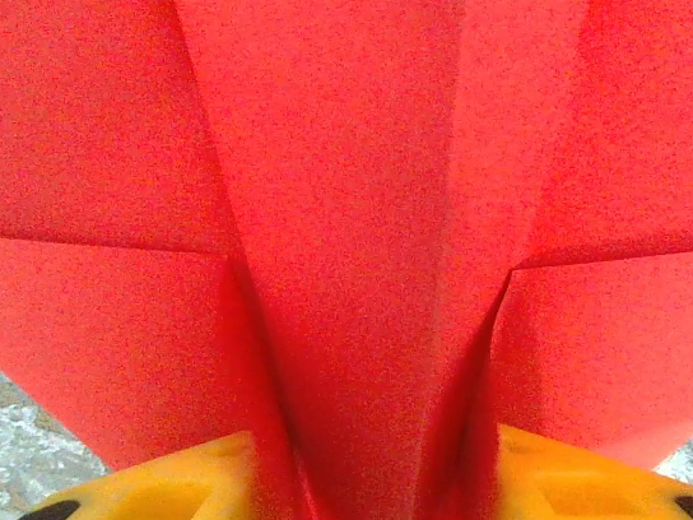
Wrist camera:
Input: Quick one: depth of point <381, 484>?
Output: I'd estimate 79 millimeters.
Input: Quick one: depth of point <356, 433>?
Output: I'd estimate 76 millimeters.
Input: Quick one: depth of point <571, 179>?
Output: I'd estimate 71 millimeters.
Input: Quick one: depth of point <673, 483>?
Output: I'd estimate 64 millimeters.
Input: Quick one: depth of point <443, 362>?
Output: I'd estimate 73 millimeters.
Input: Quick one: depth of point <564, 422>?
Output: I'd estimate 74 millimeters.
